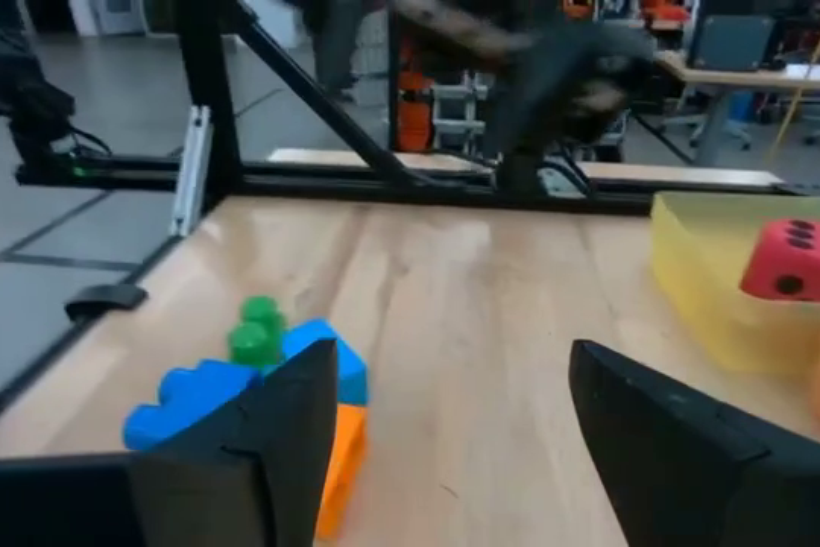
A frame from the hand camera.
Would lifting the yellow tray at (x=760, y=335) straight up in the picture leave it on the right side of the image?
yes
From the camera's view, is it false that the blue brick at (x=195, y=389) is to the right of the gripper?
yes
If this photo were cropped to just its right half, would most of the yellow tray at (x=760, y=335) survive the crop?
yes
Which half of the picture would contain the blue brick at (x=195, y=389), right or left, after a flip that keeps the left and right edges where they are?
left
